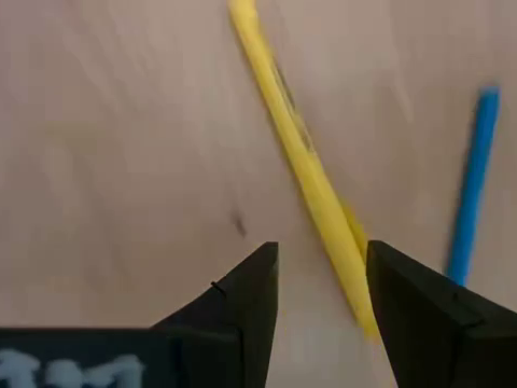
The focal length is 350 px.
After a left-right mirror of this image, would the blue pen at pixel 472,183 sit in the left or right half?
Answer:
left
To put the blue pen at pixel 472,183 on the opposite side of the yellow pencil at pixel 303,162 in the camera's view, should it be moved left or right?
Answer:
left
